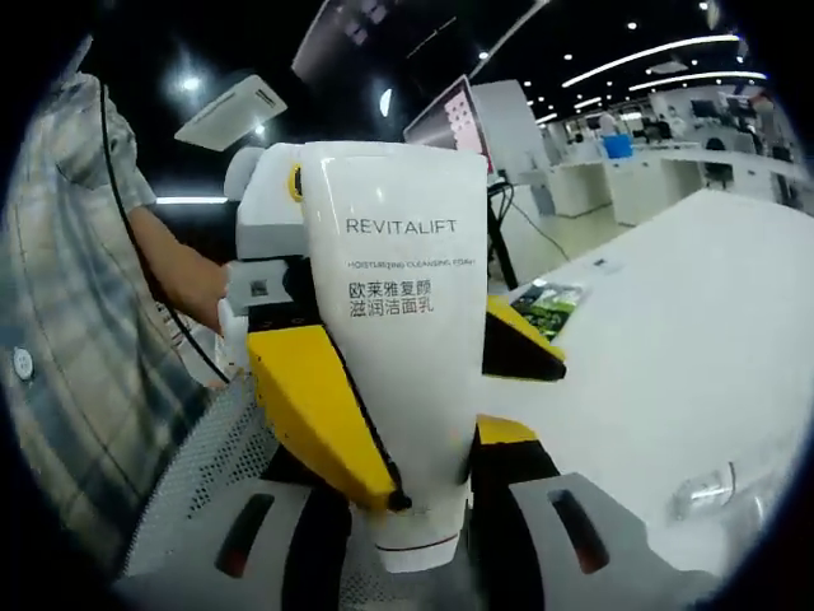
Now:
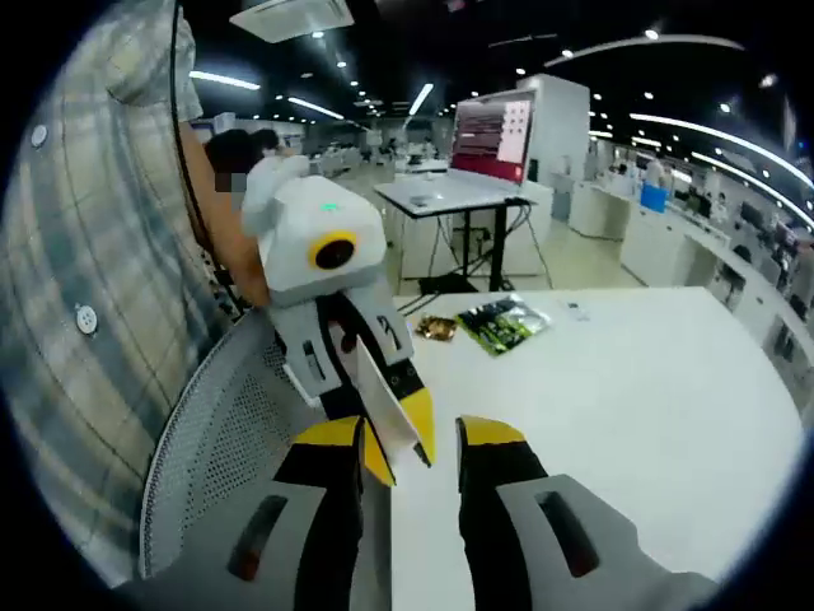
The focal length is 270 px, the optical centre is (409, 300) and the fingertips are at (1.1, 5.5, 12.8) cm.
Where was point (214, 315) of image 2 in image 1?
[186, 386]
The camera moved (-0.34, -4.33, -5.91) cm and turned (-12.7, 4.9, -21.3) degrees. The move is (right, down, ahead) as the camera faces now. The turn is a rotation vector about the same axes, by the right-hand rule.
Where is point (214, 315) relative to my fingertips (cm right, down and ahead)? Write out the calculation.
In image 1: (186, 386)
Lens distortion: large, but it has little effect on this depth
With the camera's turn undone = (186, 386) rotated by (12.7, -4.9, 21.3) degrees = (141, 233)
Parallax in y = 233 - 315 = -82 px
Pixels from centre = 233 - 300 = -67 px
Depth = (focal length · move down - pixels from centre · move ahead) / parallax = (270 · (-4.33) - (-67) · (-5.91)) / (-82) = (-1169.1 - 395.97) / (-82) = -1565.07 / (-82) = 19.1 cm
Right of the camera ≈ -17.1 cm
Down from the camera ≈ 1.3 cm
Offset = (right, down, depth) - fingertips = (-17.1, 1.3, 19.1) - (1.1, 5.5, 12.8) = (-18.2, -4.2, 6.3) cm
Is that point where the fingertips would close? no
